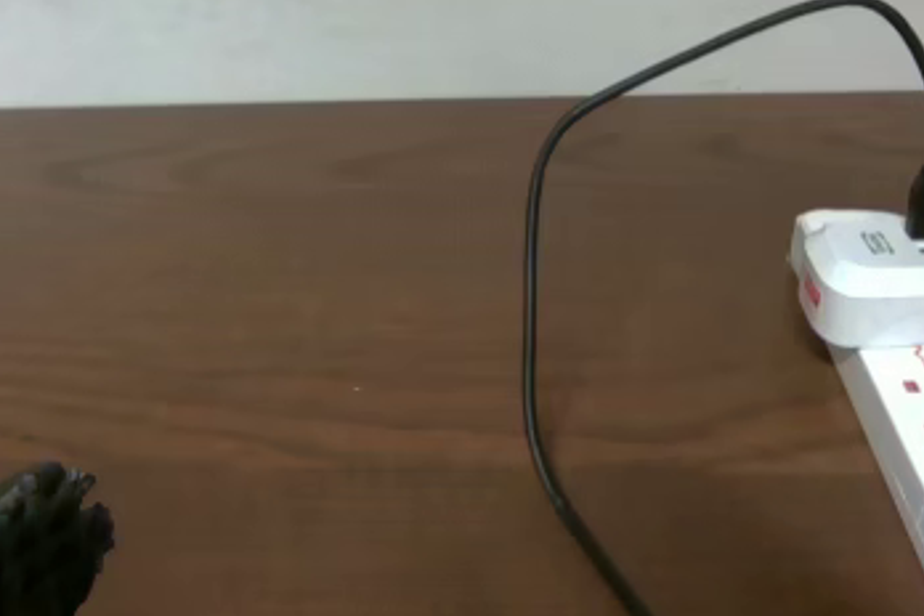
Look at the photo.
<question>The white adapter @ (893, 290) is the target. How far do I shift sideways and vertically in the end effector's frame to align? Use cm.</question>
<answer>14.5 centimetres to the right; 8.4 centimetres down.</answer>
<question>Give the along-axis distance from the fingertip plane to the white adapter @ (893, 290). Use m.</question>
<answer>0.209 metres.</answer>
